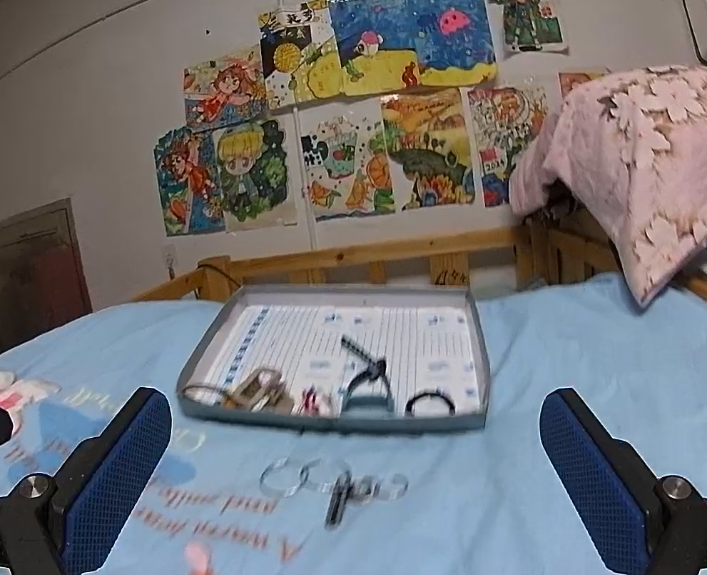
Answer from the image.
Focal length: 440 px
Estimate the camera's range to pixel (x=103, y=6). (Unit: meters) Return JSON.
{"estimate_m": 1.310}
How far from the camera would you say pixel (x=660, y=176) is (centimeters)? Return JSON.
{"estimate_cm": 50.7}
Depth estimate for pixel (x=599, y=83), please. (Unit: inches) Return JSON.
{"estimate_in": 26.2}
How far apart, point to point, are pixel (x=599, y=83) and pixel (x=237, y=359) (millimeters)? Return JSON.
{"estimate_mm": 785}
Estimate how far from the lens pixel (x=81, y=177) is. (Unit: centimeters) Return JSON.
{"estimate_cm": 149.7}
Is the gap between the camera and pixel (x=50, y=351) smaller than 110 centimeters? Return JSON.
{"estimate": true}
